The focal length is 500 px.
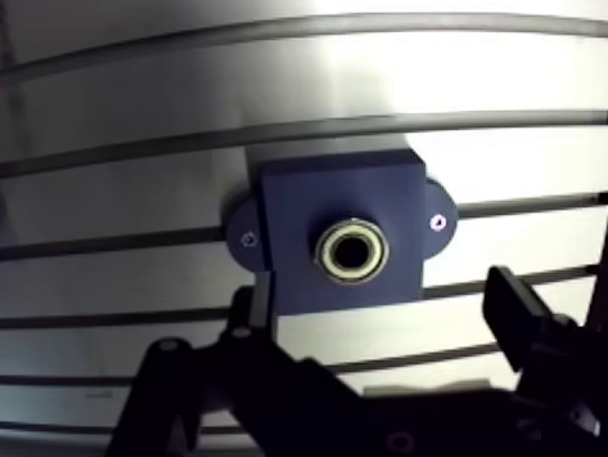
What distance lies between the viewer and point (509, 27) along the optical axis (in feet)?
0.721

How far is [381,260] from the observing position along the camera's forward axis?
0.230m

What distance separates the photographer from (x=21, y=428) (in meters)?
0.320

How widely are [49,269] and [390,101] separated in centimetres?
20.9

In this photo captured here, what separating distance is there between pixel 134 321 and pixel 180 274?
47mm

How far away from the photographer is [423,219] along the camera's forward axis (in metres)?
0.229

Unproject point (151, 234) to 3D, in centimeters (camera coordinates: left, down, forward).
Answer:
(8.3, 0.3, 25.9)

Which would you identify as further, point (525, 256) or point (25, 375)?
point (25, 375)

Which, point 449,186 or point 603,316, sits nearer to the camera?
point 449,186

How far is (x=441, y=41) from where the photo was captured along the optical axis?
217 mm

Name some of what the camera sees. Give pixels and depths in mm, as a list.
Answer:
- housing (320,195): 221 mm
- metal bearing (352,250): 231 mm

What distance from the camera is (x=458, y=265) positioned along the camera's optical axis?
0.887 feet

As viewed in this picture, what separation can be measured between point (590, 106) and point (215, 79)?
19.9 centimetres

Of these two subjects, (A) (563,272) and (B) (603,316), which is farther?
(B) (603,316)

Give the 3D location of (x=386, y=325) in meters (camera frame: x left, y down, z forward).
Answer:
(-0.049, 0.057, 0.285)

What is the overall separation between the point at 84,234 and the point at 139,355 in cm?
8.6

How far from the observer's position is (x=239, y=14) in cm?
20.7

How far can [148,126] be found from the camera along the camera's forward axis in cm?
22.7
